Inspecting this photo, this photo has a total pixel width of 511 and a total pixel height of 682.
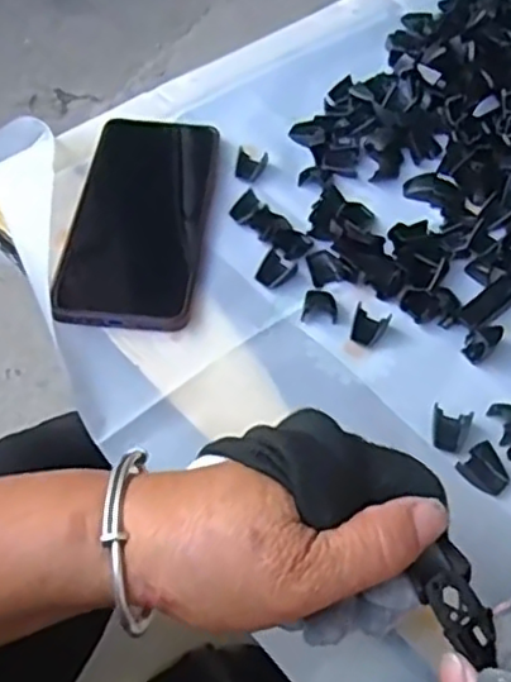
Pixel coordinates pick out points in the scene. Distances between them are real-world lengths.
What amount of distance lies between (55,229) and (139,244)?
1.374ft

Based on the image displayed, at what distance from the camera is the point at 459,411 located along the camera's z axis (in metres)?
0.401

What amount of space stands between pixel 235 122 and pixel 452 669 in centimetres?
38.7

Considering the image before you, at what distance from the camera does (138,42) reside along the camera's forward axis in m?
1.353

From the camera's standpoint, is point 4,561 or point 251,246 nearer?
point 4,561

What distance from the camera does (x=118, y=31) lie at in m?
1.357

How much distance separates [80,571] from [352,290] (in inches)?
9.43

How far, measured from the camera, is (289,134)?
0.529 meters

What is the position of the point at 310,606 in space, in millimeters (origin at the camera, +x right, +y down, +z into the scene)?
(17, 83, 252)

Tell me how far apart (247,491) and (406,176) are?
315 millimetres

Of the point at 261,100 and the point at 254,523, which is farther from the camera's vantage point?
the point at 261,100

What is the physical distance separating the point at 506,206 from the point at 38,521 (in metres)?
0.343

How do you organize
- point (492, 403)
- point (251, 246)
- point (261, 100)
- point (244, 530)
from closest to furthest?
point (244, 530) < point (492, 403) < point (251, 246) < point (261, 100)

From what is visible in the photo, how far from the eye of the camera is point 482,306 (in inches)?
17.08

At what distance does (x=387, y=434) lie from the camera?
396 millimetres

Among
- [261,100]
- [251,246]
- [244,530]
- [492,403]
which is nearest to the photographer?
[244,530]

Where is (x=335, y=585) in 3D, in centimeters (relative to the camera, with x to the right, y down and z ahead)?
(2.5, 7.7, 25.2)

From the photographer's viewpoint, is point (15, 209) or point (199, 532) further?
point (15, 209)

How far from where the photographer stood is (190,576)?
10.04 inches

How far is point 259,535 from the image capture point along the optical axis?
25.1 cm

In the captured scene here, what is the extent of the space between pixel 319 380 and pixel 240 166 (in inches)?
6.71

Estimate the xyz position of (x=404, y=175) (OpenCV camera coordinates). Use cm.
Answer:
(9.8, -11.0, 51.2)

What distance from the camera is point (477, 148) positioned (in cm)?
50.1
